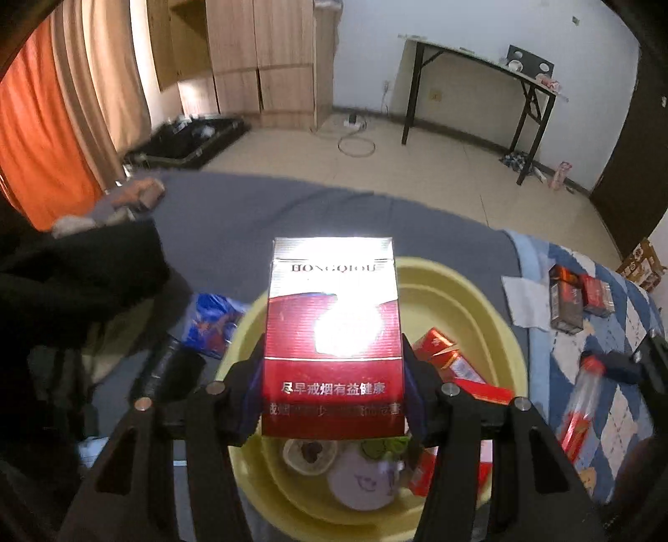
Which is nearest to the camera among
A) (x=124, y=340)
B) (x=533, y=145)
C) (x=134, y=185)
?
(x=124, y=340)

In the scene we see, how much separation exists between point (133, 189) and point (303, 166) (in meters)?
1.015

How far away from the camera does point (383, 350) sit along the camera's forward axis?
0.321ft

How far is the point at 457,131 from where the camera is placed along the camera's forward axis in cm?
157.5

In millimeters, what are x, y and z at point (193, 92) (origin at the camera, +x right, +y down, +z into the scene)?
(-972, -1278, 1209)

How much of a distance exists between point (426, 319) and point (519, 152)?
6.904ft

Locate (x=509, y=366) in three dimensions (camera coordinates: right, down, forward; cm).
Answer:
(16.2, 8.2, 18.5)

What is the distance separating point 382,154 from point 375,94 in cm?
65.0

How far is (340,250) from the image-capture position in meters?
0.116

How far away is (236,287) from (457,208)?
1180mm

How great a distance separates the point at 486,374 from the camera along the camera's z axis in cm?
19.7

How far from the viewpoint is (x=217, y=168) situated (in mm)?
1188

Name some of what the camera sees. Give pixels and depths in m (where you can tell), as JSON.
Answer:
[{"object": "wooden wardrobe", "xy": [259, 63]}, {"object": "purple plush", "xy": [363, 486], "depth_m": 0.147}, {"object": "black table", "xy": [412, 94], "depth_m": 1.234}, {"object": "yellow basin", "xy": [479, 319], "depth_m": 0.217}, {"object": "blue packet", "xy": [211, 323], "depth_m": 0.209}]

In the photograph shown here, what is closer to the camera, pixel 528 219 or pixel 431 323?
pixel 431 323

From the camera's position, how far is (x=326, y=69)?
126.2 centimetres

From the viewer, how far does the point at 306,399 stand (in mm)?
90

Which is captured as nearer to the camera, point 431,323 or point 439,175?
point 431,323

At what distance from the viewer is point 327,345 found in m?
0.099
